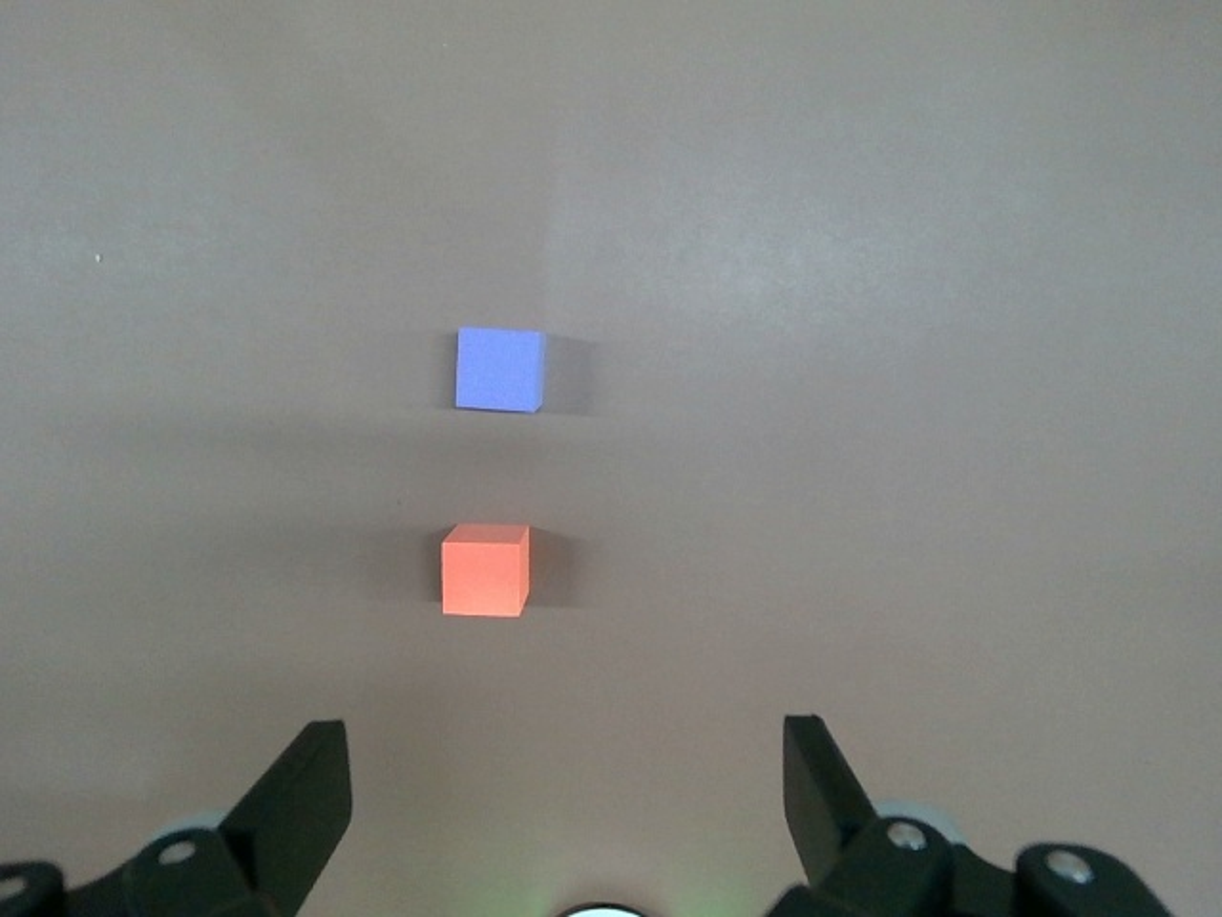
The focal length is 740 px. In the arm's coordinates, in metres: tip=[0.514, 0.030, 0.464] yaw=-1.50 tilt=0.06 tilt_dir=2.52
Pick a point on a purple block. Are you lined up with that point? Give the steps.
Purple block: at (499, 371)
Spot straight below the gripper: (618, 444)
Gap right in the image ≈ -0.087 m
Gap up in the image ≈ 0.064 m
Image right, in the arm's axes = (cos(yaw), sin(yaw)) = (cos(-1.50), sin(-1.50)) = (0.071, -0.997)
Image up, in the arm's axes = (-sin(yaw), cos(yaw)) = (0.997, 0.071)
Move = gap right × image right + gap up × image up = -0.087 × (0.071, -0.997) + 0.064 × (0.997, 0.071) = (0.058, 0.091) m
Target = tip + move = (0.514, 0.030) + (0.058, 0.091) = (0.572, 0.121) m
Distance to move = √(0.058² + 0.091²) = 0.108 m
Lined up (within 0.02 m)? 0.108 ≥ 0.02, so no
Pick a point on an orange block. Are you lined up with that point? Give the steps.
Orange block: at (484, 572)
Spot straight below the gripper: (618, 444)
Gap right in the image ≈ -0.105 m
Gap up in the image ≈ -0.093 m
Image right, in the arm's axes = (cos(yaw), sin(yaw)) = (cos(-1.50), sin(-1.50)) = (0.071, -0.997)
Image up, in the arm's axes = (-sin(yaw), cos(yaw)) = (0.997, 0.071)
Move = gap right × image right + gap up × image up = -0.105 × (0.071, -0.997) + (-0.093) × (0.997, 0.071) = (-0.100, 0.098) m
Target = tip + move = (0.514, 0.030) + (-0.100, 0.098) = (0.414, 0.128) m
Distance to move = √((-0.100)² + 0.098²) = 0.140 m
Lined up (within 0.02 m)? 0.140 ≥ 0.02, so no
